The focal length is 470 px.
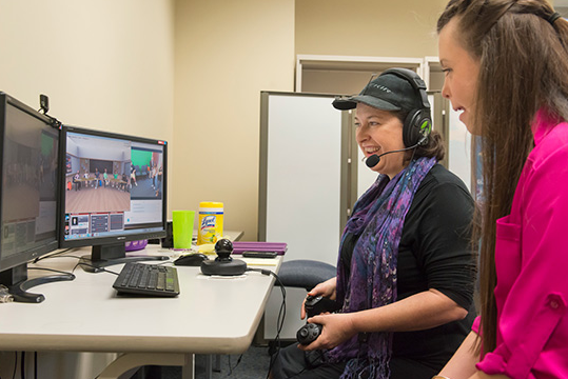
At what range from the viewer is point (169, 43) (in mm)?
3396

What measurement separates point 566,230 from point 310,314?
35.4 inches

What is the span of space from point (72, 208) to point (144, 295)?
0.47 metres

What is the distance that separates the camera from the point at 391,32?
13.2ft

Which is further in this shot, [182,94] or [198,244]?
[182,94]

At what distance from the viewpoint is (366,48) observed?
403 cm

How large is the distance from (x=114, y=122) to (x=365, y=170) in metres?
1.57

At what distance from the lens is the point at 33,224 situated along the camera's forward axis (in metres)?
1.13

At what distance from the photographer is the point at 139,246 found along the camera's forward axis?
1.91 m

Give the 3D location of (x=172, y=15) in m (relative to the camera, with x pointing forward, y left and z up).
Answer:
(3.48, 0.83, 1.30)

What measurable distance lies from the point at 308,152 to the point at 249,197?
794 millimetres

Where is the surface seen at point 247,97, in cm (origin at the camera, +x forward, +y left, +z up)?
(359, 28, 71)

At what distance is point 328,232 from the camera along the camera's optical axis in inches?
119

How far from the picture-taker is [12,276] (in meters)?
1.06

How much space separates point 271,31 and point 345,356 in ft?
9.65

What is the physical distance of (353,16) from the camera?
402cm

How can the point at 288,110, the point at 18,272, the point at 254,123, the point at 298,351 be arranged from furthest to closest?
the point at 254,123, the point at 288,110, the point at 298,351, the point at 18,272

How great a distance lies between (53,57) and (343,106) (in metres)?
1.07

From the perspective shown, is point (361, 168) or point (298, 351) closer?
point (298, 351)

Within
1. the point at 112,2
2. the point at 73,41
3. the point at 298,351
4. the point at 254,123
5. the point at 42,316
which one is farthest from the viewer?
the point at 254,123

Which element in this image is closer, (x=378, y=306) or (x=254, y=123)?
(x=378, y=306)

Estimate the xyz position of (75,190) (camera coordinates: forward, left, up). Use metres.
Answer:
(1.40, 0.62, 0.00)

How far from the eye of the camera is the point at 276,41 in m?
3.60
